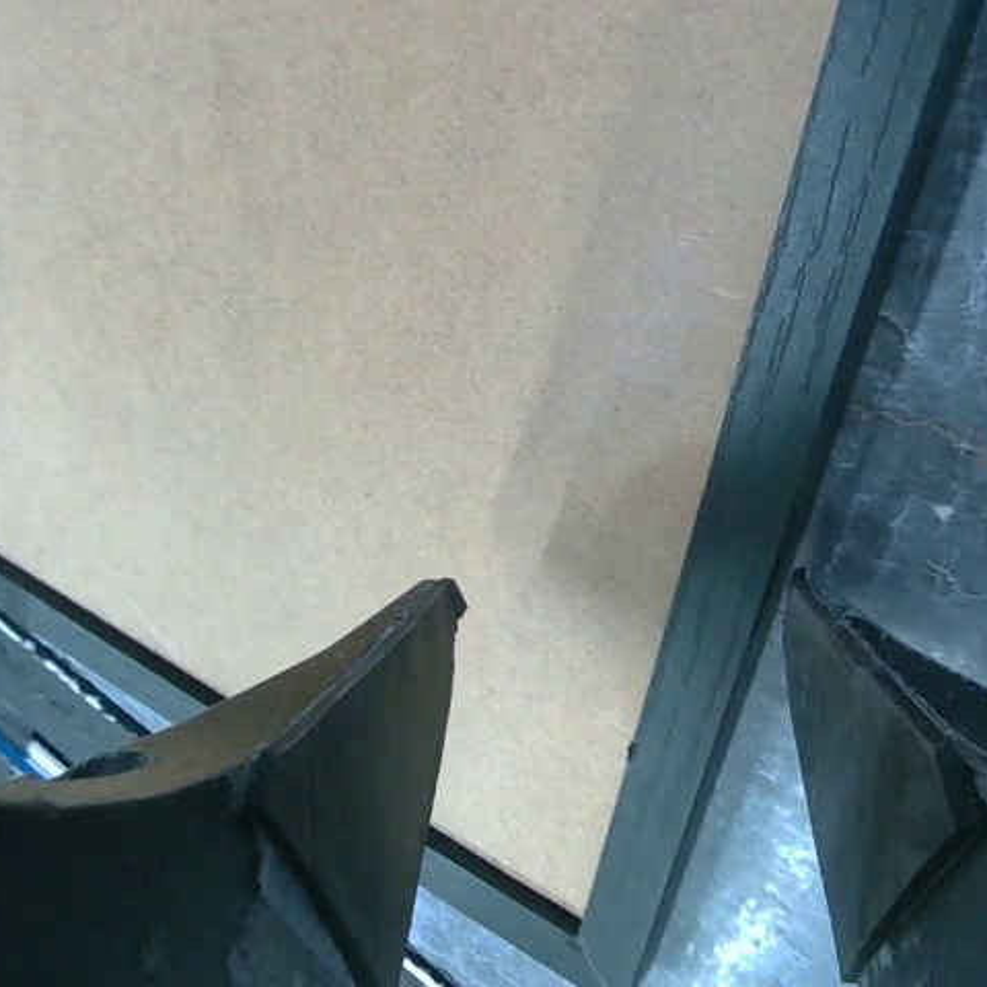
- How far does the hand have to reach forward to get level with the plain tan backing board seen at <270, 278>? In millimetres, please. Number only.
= 70
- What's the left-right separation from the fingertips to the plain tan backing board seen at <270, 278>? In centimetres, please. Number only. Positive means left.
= 7.2
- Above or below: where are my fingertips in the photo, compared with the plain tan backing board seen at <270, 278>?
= below
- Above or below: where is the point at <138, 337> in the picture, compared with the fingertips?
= above
